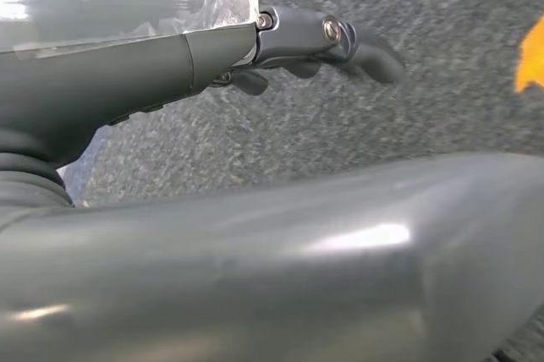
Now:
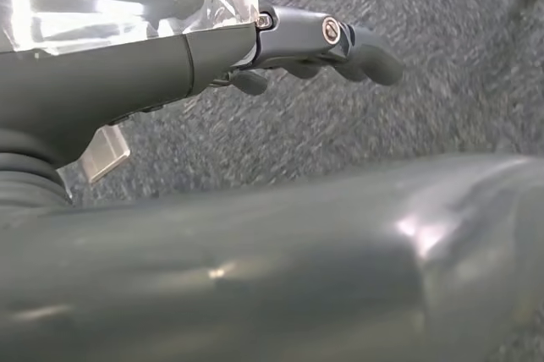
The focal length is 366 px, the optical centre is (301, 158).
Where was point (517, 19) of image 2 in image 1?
out of view
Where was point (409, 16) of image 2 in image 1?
out of view
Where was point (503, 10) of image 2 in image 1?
out of view
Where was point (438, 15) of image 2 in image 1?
out of view
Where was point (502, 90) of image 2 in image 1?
out of view
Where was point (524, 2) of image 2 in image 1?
out of view
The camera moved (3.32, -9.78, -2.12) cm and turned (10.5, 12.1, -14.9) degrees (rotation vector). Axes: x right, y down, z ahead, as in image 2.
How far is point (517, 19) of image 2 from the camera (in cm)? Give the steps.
Match in image 1: out of view, so can't triangulate
Depth by eye ≈ 39.2 cm
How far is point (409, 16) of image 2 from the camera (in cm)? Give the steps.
Match in image 1: out of view, so can't triangulate
Depth by eye ≈ 41.9 cm
